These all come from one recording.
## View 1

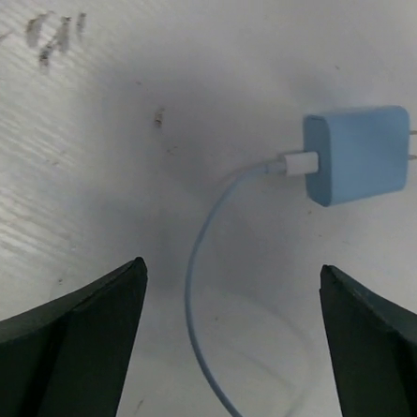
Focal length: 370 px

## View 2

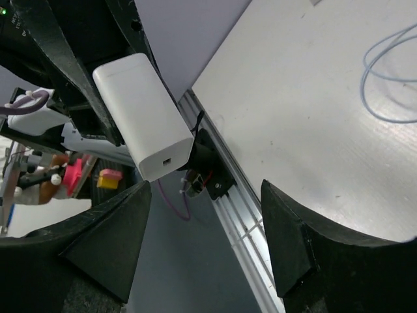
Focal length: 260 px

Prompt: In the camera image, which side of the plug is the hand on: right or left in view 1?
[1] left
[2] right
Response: [1] left

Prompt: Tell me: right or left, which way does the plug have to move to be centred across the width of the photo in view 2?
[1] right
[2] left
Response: [1] right

